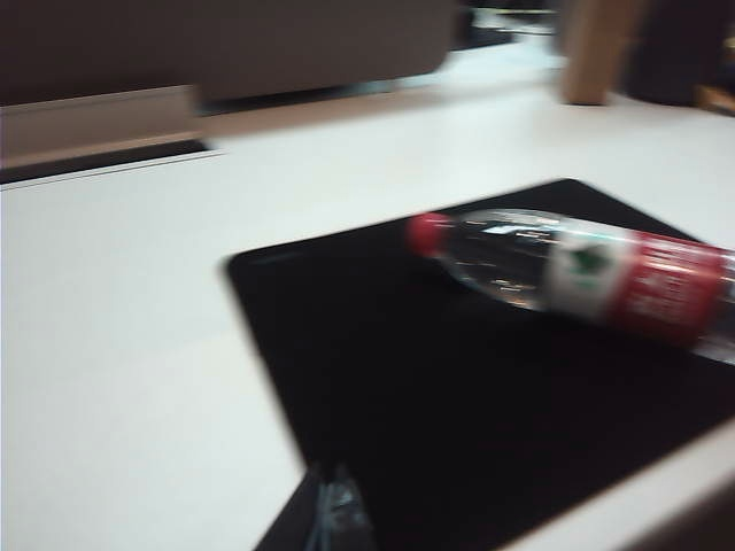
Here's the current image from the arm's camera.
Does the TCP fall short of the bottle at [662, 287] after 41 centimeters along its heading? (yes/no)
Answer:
No
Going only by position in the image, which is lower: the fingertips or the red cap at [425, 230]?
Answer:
The fingertips
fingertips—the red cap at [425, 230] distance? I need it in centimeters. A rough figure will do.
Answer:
28
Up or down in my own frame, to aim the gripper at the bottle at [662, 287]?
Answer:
down
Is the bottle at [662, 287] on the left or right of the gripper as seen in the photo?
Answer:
right
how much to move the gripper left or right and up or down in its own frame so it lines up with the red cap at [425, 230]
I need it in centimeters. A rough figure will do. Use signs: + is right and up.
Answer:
[4, -7]
